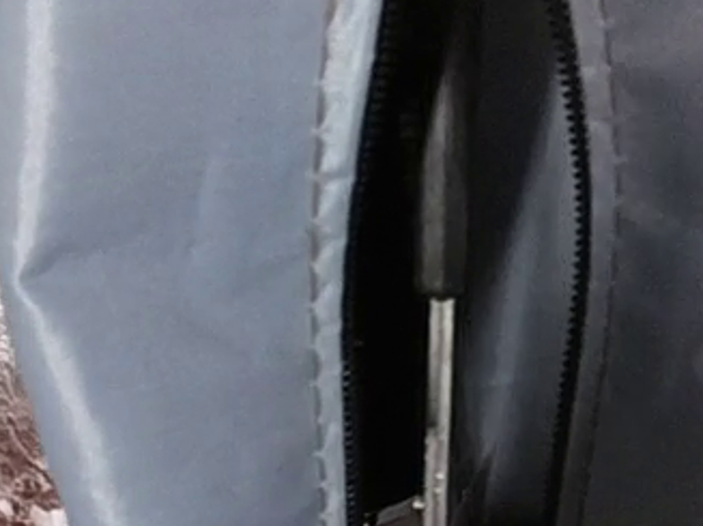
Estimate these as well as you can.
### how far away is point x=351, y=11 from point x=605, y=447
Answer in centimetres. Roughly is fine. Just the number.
5

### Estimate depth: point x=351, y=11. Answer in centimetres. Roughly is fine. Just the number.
6

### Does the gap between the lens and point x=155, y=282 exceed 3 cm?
yes

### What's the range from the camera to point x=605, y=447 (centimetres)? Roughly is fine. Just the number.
7

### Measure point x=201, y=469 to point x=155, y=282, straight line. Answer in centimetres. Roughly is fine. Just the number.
2

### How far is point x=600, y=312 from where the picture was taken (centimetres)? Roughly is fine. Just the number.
7

